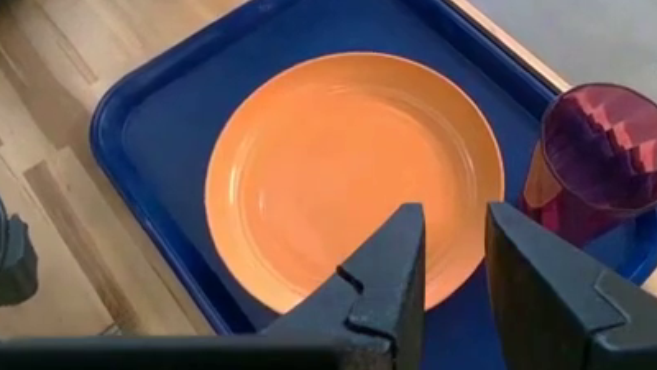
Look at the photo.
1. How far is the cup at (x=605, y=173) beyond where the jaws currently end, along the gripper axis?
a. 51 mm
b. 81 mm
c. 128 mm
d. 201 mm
d
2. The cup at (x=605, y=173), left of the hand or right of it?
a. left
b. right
b
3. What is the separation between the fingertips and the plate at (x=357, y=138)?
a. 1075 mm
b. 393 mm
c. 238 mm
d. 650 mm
b
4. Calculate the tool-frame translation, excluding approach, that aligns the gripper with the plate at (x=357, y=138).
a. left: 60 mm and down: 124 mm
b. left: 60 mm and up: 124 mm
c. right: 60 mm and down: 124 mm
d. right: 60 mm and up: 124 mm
a
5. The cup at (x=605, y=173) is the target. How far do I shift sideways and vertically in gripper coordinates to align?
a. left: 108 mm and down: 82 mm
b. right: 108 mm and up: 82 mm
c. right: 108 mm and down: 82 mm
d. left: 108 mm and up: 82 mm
c
